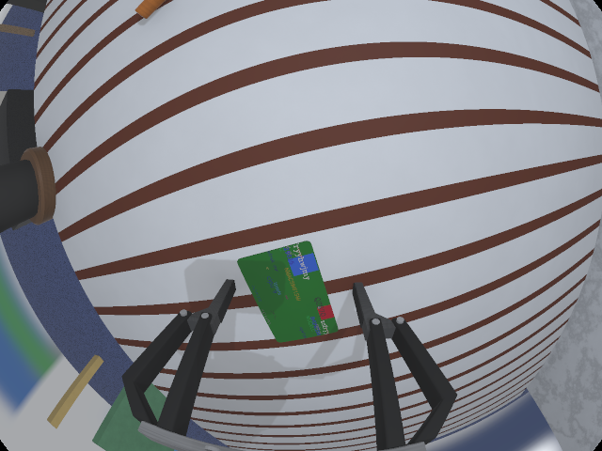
The estimated distance from the card near [290, 291] to point [335, 226] is 5.8 centimeters.
By my estimate, point [518, 297] is 16.5 centimeters from the camera.
Measured from the camera, point [335, 226] is 14.6 centimeters away.
The card near [290, 291] sits 16.2 centimeters from the camera.
Point [203, 28] is at a depth of 10.4 centimeters.
The vector from point [156, 58] to point [151, 31] has a length of 2.9 centimeters.
